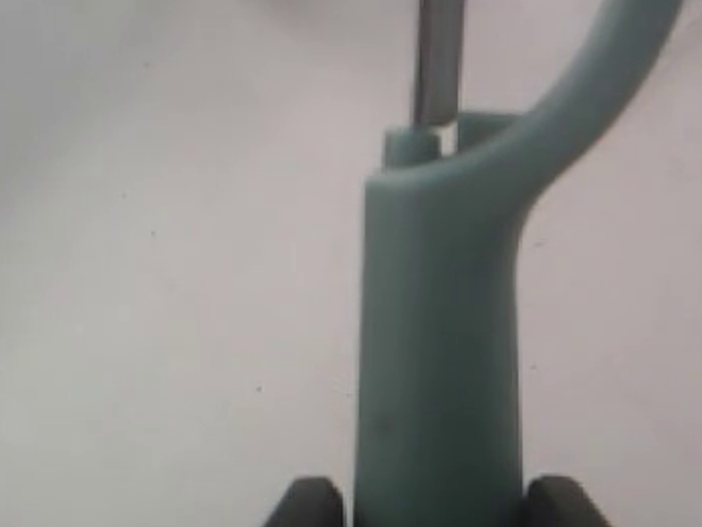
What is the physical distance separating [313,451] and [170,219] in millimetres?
91

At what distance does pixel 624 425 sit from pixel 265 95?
15.6cm

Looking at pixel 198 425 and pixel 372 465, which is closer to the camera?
pixel 372 465

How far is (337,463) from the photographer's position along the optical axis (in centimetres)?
30.3

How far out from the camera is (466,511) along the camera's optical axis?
0.106 meters

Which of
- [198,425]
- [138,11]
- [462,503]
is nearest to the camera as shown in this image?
[462,503]

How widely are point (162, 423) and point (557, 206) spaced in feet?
0.466

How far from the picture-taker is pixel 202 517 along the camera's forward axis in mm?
312

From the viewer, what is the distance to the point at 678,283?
28.2 centimetres

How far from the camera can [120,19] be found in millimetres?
353

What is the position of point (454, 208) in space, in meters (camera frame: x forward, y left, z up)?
(0.109, -0.011, 0.006)

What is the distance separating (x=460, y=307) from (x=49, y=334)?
0.843 ft

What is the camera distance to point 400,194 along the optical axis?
111mm

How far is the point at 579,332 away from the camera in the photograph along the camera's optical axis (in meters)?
0.288

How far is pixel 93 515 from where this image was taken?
0.323 meters

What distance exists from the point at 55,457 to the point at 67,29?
0.147 meters

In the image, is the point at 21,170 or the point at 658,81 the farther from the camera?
the point at 21,170

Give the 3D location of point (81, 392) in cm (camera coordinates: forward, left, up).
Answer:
(33.2, 8.7, -4.2)

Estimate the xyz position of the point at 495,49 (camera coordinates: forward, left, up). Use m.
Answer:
(0.311, -0.045, 0.067)

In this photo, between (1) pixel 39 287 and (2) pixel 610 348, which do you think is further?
(1) pixel 39 287

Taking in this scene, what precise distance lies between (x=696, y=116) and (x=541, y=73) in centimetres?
4.8

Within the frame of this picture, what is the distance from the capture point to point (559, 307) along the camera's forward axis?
0.955ft

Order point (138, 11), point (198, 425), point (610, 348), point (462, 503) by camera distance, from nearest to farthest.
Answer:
point (462, 503) < point (610, 348) < point (198, 425) < point (138, 11)
